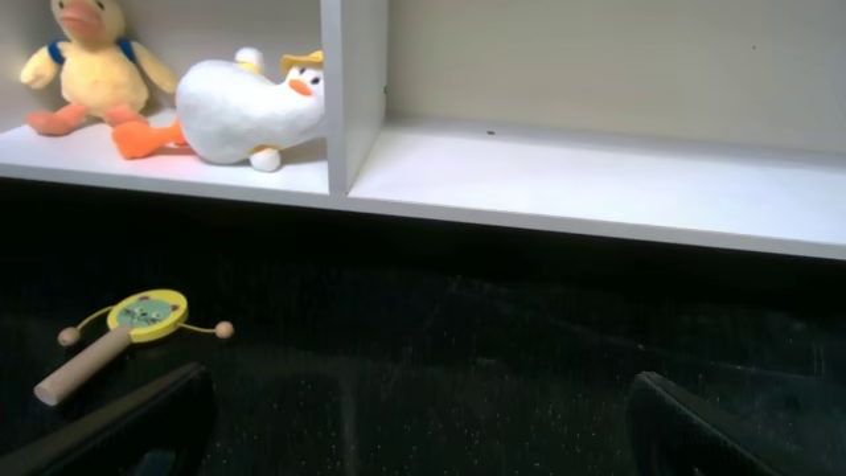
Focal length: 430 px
Which of the two gets the larger horizontal pixel coordinate, the yellow plush duck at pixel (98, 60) or the white goose plush?
The white goose plush.
If the white goose plush and the wooden handle traded places, would the white goose plush then be on the right or left of the wooden handle in the photo?
Left.
After turning the picture upside down, would the yellow plush duck end up nearer the top edge than the rattle?
No.
If they were exactly equal in size, which would fill more of the frame: the wooden handle or the yellow plush duck?
The wooden handle.
Viewing this photo on a small screen that starts at the top and scrolls down, which of the rattle or the white goose plush comes into view first?
The white goose plush.
